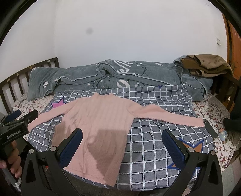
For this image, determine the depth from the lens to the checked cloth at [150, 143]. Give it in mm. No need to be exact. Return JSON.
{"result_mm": 298}

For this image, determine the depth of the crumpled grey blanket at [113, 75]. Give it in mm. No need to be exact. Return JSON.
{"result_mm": 679}

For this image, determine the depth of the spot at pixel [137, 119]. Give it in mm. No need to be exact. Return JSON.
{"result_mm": 423}

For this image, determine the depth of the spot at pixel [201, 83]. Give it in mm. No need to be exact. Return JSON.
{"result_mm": 499}

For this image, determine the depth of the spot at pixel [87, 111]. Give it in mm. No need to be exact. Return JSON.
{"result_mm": 461}

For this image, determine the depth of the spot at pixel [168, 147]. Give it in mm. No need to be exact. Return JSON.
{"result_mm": 84}

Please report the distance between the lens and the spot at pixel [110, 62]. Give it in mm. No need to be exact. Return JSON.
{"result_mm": 715}

